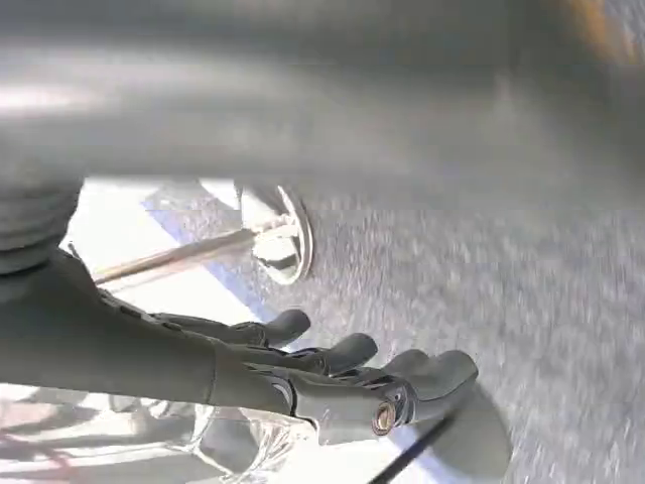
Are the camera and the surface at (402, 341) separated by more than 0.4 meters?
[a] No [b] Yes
b
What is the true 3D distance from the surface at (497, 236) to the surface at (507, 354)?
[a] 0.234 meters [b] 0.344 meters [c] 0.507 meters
a
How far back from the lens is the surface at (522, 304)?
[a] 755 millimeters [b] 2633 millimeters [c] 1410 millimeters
a
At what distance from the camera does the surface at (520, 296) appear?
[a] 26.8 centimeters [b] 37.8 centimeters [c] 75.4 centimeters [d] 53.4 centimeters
c
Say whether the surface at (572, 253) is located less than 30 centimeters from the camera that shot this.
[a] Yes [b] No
b
